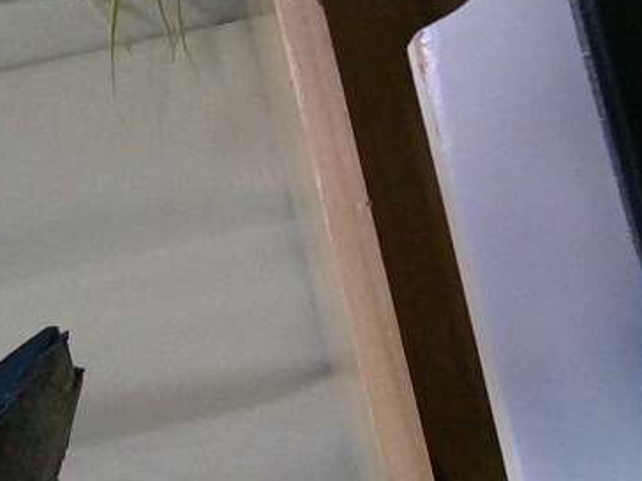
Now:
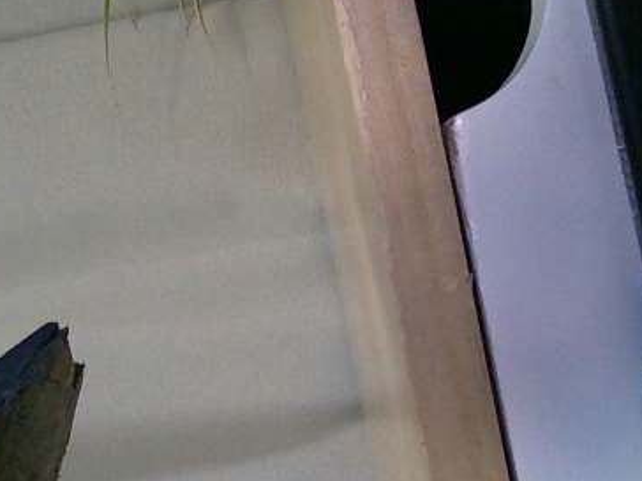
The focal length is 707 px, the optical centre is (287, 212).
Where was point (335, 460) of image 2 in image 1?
[309, 409]
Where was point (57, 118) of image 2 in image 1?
[65, 131]
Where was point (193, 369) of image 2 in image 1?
[186, 339]
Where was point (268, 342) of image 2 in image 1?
[249, 314]
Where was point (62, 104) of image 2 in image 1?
[70, 119]
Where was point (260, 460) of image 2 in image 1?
[245, 412]
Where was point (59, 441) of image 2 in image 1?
on the gripper
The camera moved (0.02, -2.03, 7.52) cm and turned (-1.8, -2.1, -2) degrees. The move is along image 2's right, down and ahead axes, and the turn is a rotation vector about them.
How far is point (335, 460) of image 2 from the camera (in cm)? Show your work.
Match in image 1: (309, 409)
Lens distortion: small
Corrected for the turn = (309, 409) rotated by (1.8, 2.1, 2) degrees = (328, 387)
Parallax in y = 387 − 460 = -73 px
Pixels from centre = 387 − 212 = 175 px
Depth = (focal length × move down − pixels from centre × move ahead) ÷ parallax = (707 × (-2.03) − 175 × 7.52) ÷ (-73) = (-1435.21 − 1316) ÷ (-73) = -2751.21 ÷ (-73) = 37.7 cm
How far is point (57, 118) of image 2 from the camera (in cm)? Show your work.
Match in image 1: (65, 131)
Lens distortion: small
Corrected for the turn = (65, 131) rotated by (1.8, 2.1, 2) degrees = (96, 102)
Parallax in x = 96 − 57 = 39 px
Pixels from centre = 96 − 287 = -191 px
Depth = (focal length × move right − pixels from centre × move ahead) ÷ parallax = (707 × 0.02 − (-191) × 7.52) ÷ 39 = (14.14 − (-1436.32)) ÷ 39 = 1450.46 ÷ 39 = 37.2 cm
